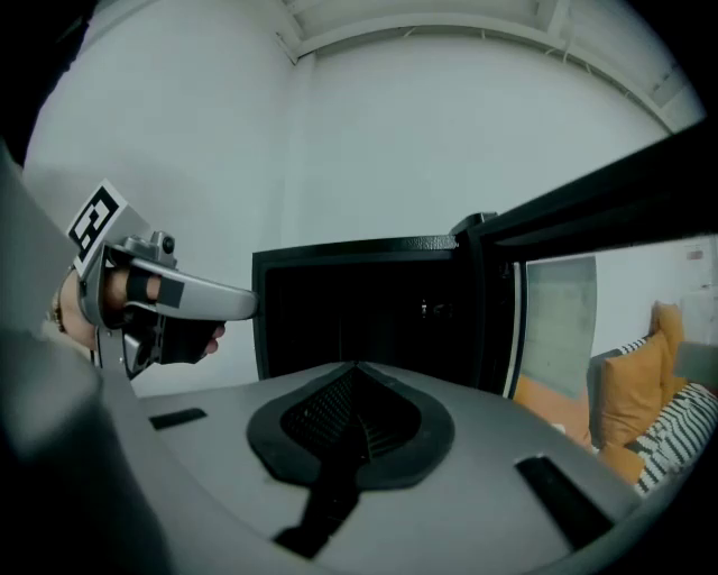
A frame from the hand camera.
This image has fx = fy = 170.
Prompt: How far away does the spot at 322,154 sit from the point where this was shot?
A: 30 centimetres
B: 14 centimetres
C: 138 centimetres
D: 64 centimetres
Response: D

Prompt: Determine the distance from the spot at 412,234 to the spot at 369,140.
A: 70 centimetres
B: 44 centimetres
Response: B

Prompt: If I'm looking through this camera, how far away is the spot at 267,172?
A: 132 centimetres
B: 67 centimetres
Response: B

Prompt: If I'm looking through this camera, how far away is the spot at 392,155?
A: 56 centimetres
B: 35 centimetres
Response: A

